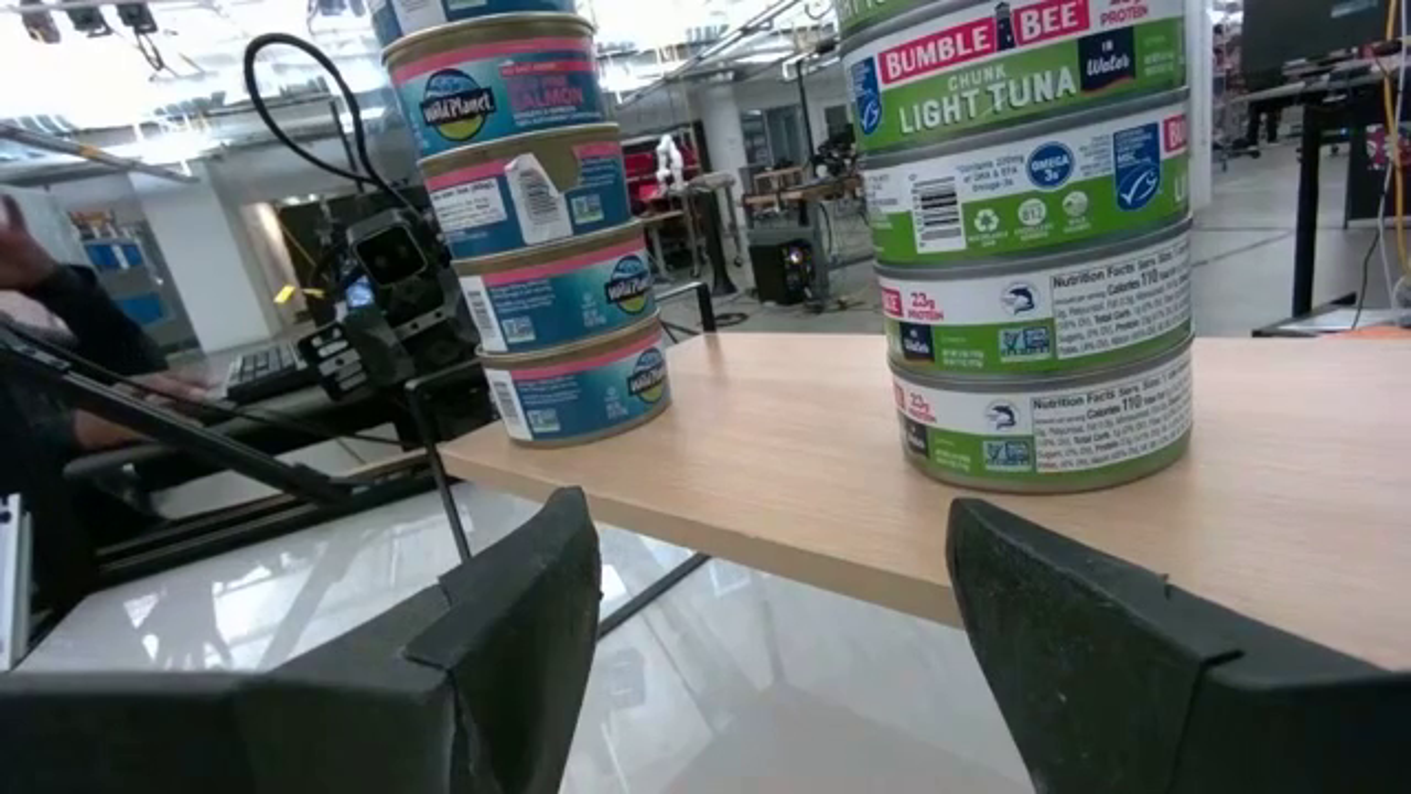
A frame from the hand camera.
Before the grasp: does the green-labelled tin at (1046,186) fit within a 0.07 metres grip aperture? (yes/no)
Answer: yes
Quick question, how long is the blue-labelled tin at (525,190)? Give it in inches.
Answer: 3.1 inches
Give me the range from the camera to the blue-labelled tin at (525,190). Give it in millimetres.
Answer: 276 millimetres
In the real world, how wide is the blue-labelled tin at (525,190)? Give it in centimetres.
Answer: 4.0 centimetres
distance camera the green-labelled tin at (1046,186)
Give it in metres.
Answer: 0.165 metres
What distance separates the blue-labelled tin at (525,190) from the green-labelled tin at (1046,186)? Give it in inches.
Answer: 7.4 inches
